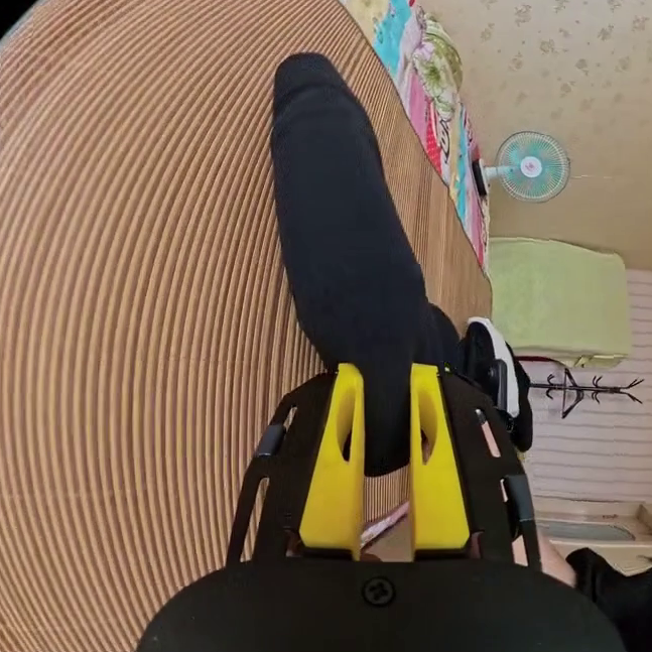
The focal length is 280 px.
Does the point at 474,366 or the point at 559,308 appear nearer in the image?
the point at 474,366

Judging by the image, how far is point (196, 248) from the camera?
224mm

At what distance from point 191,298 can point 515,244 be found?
2999mm

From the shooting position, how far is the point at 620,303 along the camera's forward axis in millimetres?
1734

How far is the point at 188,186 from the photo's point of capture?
214 mm

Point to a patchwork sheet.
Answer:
(408, 38)

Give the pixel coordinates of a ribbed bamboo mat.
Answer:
(107, 279)

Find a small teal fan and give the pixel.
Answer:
(529,166)

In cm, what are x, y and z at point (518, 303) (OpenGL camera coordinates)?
(178.5, 26.9, -227.1)

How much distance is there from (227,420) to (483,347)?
79.6cm

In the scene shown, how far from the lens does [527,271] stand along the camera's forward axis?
225.9 cm

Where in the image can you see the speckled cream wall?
(630, 58)

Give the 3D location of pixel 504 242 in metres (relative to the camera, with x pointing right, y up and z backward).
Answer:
(1.720, 0.908, -2.421)

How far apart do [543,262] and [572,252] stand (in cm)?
34.6

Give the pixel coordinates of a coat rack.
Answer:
(574, 391)

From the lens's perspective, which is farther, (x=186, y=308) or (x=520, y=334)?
(x=520, y=334)

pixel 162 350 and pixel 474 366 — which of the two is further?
pixel 474 366

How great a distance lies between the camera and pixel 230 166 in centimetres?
24.5

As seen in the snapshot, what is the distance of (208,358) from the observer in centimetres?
23.0

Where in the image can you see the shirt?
(338, 230)

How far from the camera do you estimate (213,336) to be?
23.7 cm

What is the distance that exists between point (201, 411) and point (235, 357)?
0.057 meters

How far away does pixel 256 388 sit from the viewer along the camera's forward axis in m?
0.267
